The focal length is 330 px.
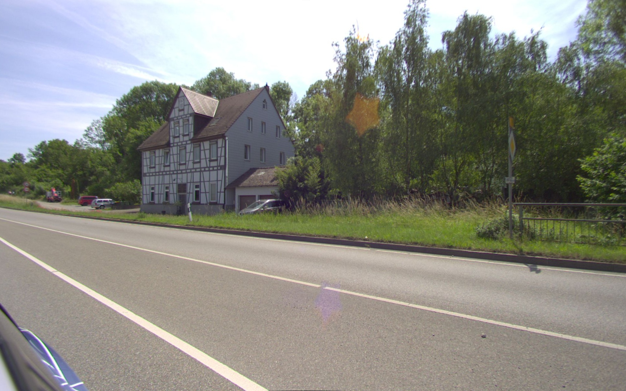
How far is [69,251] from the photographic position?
29.7ft

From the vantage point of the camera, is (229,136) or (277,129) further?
(277,129)

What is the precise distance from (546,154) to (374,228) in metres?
14.3

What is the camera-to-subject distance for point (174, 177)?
38.0 metres

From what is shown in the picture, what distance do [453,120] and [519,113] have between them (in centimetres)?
319

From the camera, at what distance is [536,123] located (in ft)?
57.6

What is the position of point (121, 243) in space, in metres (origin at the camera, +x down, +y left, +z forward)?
(1.58, 6.23, 10.87)

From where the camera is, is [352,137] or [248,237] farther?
[352,137]

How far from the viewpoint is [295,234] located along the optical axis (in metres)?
11.0

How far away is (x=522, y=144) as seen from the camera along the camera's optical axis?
1693 cm

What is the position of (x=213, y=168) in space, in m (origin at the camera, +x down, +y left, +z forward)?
(-2.65, 9.89, 34.04)

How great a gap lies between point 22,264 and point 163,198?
33.5 metres

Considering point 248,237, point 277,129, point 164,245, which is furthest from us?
point 277,129

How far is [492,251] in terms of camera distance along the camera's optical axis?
731 cm

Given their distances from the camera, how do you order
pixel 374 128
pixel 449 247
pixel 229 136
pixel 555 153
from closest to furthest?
1. pixel 449 247
2. pixel 555 153
3. pixel 374 128
4. pixel 229 136

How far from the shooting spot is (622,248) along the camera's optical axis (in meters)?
6.61

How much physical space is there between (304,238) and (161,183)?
112 feet

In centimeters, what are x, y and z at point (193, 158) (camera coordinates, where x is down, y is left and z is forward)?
(-384, 1267, 3595)

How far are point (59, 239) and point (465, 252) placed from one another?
44.7 ft

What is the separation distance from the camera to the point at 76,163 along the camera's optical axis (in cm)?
7871

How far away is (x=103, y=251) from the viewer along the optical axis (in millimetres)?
9245

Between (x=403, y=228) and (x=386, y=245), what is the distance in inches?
64.4
